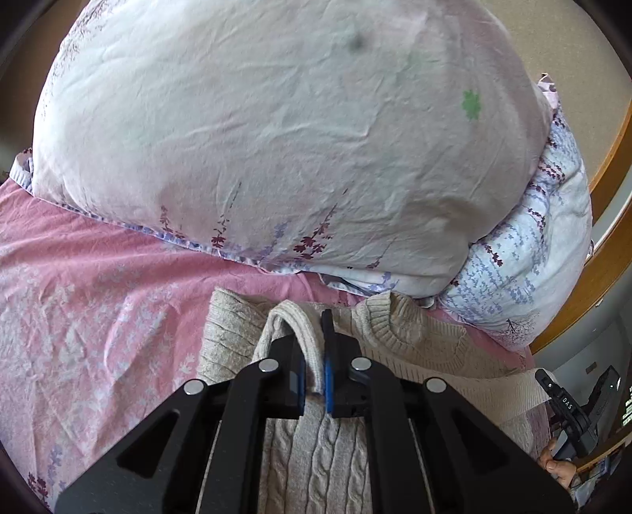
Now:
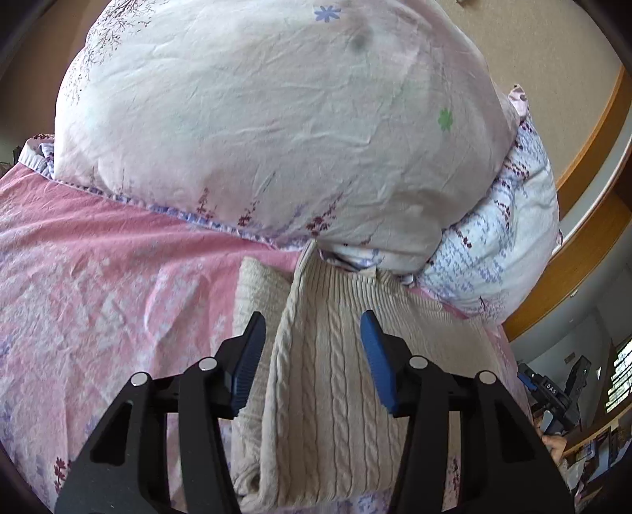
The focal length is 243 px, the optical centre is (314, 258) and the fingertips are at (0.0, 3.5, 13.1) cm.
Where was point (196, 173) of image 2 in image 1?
[148, 188]
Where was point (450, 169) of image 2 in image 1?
[481, 170]
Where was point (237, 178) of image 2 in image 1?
[196, 192]
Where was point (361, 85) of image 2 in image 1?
[349, 57]
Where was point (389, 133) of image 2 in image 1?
[396, 122]
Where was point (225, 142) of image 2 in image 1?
[175, 148]
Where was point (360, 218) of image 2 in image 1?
[364, 237]
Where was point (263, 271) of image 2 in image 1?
[234, 306]
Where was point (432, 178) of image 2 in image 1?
[458, 182]
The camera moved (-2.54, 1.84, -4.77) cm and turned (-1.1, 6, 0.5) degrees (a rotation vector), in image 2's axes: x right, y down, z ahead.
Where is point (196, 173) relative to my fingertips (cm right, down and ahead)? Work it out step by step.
Match in image 1: (148, 188)
Lens distortion: too large to triangulate
Depth by eye ≈ 15.2 cm
Right of the camera ≈ -8.5 cm
Down from the camera ≈ -6.1 cm
From the fingertips = (right, down, depth) − fingertips = (-8.5, -6.1, 15.2) − (0.0, 3.5, 13.1) = (-8.5, -9.6, 2.1) cm
Between the fingers? no
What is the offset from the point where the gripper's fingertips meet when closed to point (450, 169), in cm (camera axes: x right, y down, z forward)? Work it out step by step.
Match in image 1: (481, 170)
Lens distortion: too large to triangulate
Depth by eye ≈ 20.5 cm
Right of the camera ≈ 13.7 cm
Down from the camera ≈ -9.0 cm
From the fingertips = (right, down, depth) − fingertips = (13.7, -9.0, 20.5) − (0.0, 3.5, 13.1) = (13.7, -12.5, 7.4) cm
Between the fingers? no
